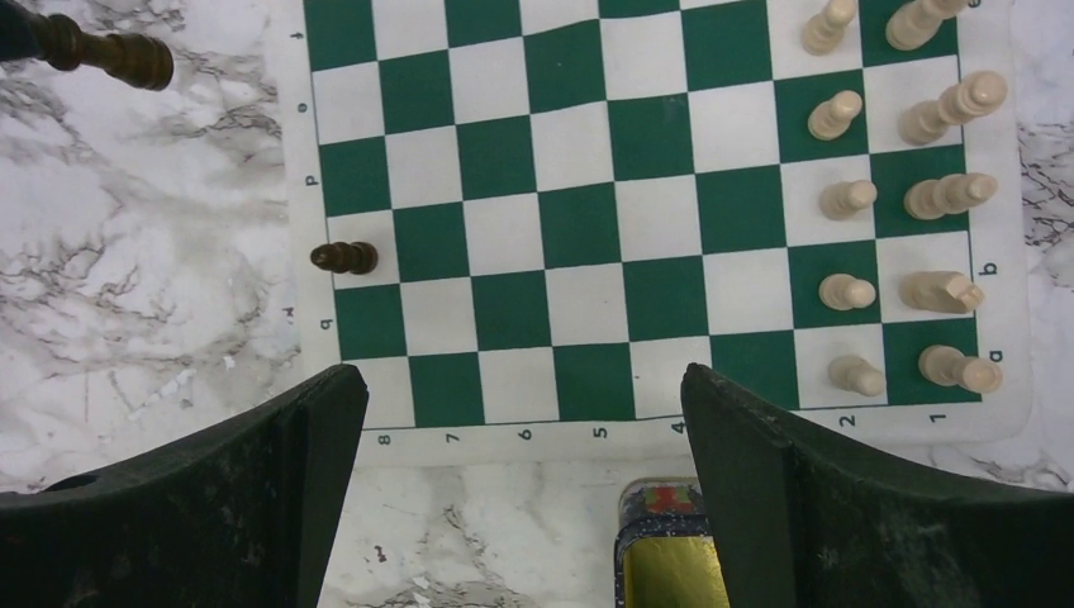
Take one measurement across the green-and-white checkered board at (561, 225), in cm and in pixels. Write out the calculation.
Actual span ≈ 33.5 cm
Edges: (294, 235), (1018, 208)
Span in pixels = √((1018 - 294)² + (235 - 208)²) = 725 px
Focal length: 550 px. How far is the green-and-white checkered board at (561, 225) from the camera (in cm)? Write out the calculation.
Distance from the camera = focal length × actual span / span in pixels = 550 × 33.5 / 725 = 25.4 cm
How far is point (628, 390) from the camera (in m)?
0.261
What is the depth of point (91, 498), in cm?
6.2
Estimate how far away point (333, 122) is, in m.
0.279
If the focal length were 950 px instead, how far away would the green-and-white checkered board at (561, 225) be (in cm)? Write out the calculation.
Distance from the camera = focal length × actual span / span in pixels = 950 × 33.5 / 725 = 43.9 cm
